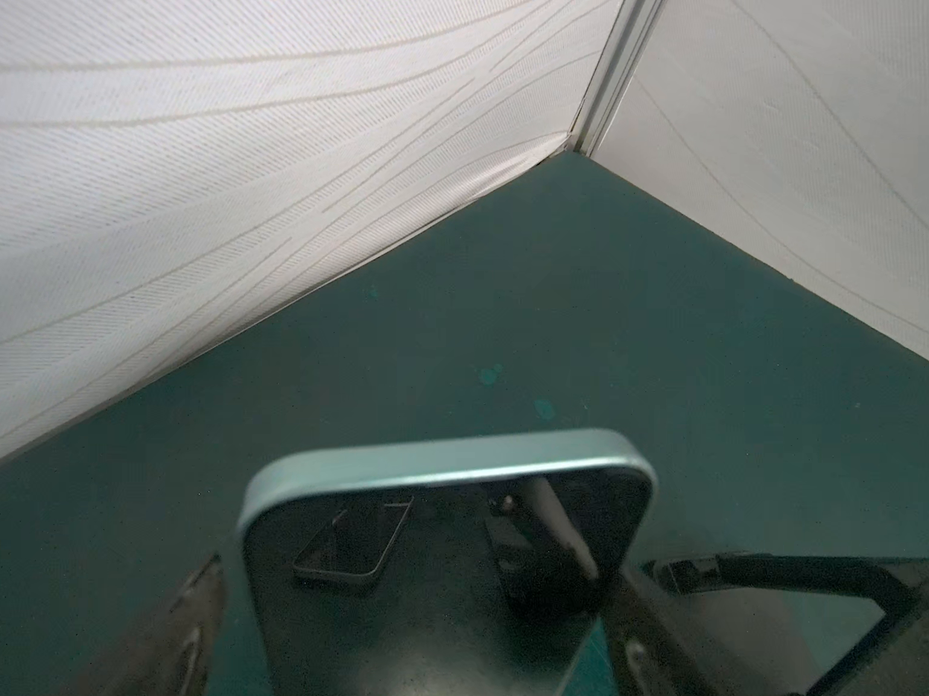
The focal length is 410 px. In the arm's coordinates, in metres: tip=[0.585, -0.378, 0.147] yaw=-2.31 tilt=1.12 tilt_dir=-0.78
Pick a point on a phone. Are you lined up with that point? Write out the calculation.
Phone: at (365, 525)
Where the gripper would land if lowered straight down: (406, 582)
Offset right in the image ≈ -0.010 m
Offset up in the image ≈ 0.000 m
Image right, in the arm's axes = (cos(yaw), sin(yaw)) = (cos(-2.31), sin(-2.31)) = (-0.674, -0.739)
Image up, in the arm's axes = (-sin(yaw), cos(yaw)) = (0.739, -0.674)
Move = offset right × image right + offset up × image up = -0.010 × (-0.674, -0.739) + 0.000 × (0.739, -0.674) = (0.007, 0.007) m
Goal = tip + move = (0.585, -0.378) + (0.007, 0.007) = (0.592, -0.371) m
Distance to move = √(0.007² + 0.007²) = 0.010 m
Lined up (within 0.02 m)? 0.010 < 0.02, so yes
